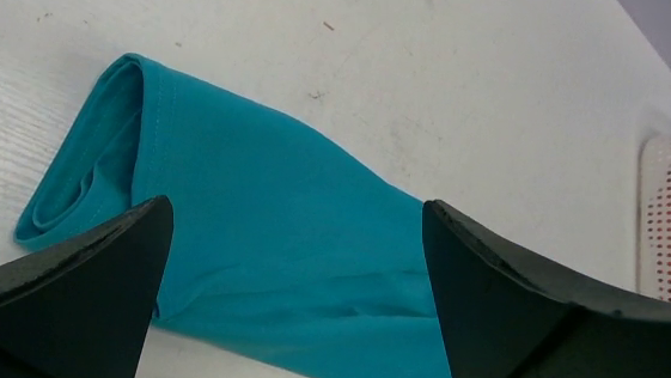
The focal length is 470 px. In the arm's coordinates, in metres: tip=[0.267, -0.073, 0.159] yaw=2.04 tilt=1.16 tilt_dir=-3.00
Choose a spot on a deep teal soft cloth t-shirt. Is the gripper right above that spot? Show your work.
Deep teal soft cloth t-shirt: pixel (297, 266)
Spot straight below the gripper: (154, 215)
Error right in the picture ≈ 0.089 m
Error up in the picture ≈ -0.030 m
Picture right, in the arm's axes = (cos(yaw), sin(yaw)) = (cos(2.04), sin(2.04)) = (-0.452, 0.892)
Picture up, in the arm's axes = (-sin(yaw), cos(yaw)) = (-0.892, -0.452)
Move = error right × picture right + error up × picture up = 0.089 × (-0.452, 0.892) + (-0.030) × (-0.892, -0.452) = (-0.013, 0.093) m
Target = tip + move = (0.267, -0.073) + (-0.013, 0.093) = (0.254, 0.020) m
Length of the move = √((-0.013)² + 0.093²) = 0.094 m
Lined up (within 0.02 m)? 0.094 ≥ 0.02, so no
